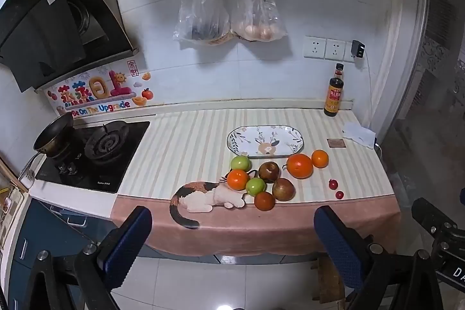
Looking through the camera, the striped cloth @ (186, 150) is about 28.7 in away.
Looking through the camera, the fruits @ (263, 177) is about 22.8 in away.
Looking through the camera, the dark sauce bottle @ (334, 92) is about 28.4 in away.
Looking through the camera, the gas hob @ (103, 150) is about 28.8 in away.
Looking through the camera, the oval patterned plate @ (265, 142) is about 28.1 in away.
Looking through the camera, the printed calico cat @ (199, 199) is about 22.5 in away.
